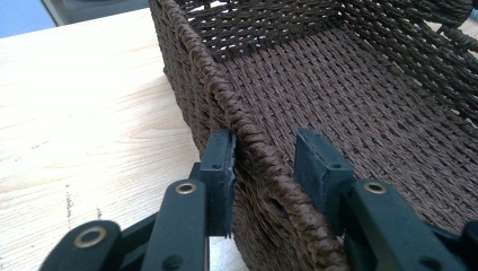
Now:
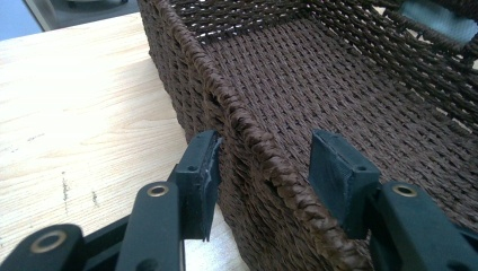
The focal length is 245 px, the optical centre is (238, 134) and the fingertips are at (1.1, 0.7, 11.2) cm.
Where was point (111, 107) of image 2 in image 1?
[118, 113]
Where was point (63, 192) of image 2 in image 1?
[67, 208]
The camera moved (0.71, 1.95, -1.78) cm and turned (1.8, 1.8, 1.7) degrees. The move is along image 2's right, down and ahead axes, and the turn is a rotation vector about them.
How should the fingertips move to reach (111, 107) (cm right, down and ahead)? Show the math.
Match in image 1: (118, 113)
Lens distortion: small
Without the rotation = (118, 113) rotated by (-1.8, -1.8, -1.7) degrees = (108, 124)
Parallax in y = 124 - 107 = 17 px
Pixels from centre = 124 - 134 = -10 px
Depth = (focal length * move down - pixels from centre * move ahead) / parallax = (245 * 1.95 - (-10) * (-1.78)) / 17 = (477.75 - 17.8) / 17 = 459.95 / 17 = 27.1 cm
Right of the camera: about -14.2 cm
Down from the camera: about -3.0 cm
Offset = (right, down, depth) - fingertips = (-14.2, -3.0, 27.1) - (1.1, 0.7, 11.2) = (-15.3, -3.7, 15.9) cm
Between the fingers? no
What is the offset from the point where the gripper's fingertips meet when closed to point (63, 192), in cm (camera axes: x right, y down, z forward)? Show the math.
Match in image 1: (67, 208)
Lens distortion: small
Without the rotation = (67, 208) rotated by (-1.8, -1.8, -1.7) degrees = (56, 224)
Parallax in y = 224 - 192 = 32 px
Pixels from centre = 224 - 134 = 90 px
Depth = (focal length * move down - pixels from centre * move ahead) / parallax = (245 * 1.95 - 90 * (-1.78)) / 32 = (477.75 - (-160.2)) / 32 = 637.95 / 32 = 19.9 cm
Right of the camera = (x - centre x) * depth / focal length = (63 - 238) * 19.9 / 245 = -14.2 cm
Down from the camera = (y - centre y) * depth / focal length = (192 - 134) * 19.9 / 245 = 4.7 cm
Offset = (right, down, depth) - fingertips = (-14.2, 4.7, 19.9) - (1.1, 0.7, 11.2) = (-15.3, 4.0, 8.7) cm
Between the fingers? no
